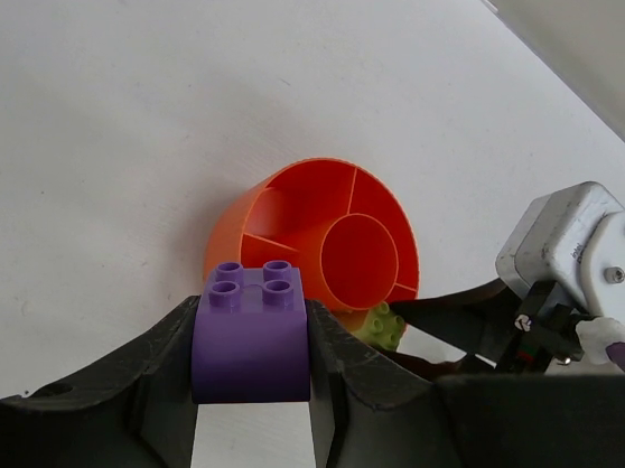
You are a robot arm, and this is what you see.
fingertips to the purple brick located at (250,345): 0.032 metres
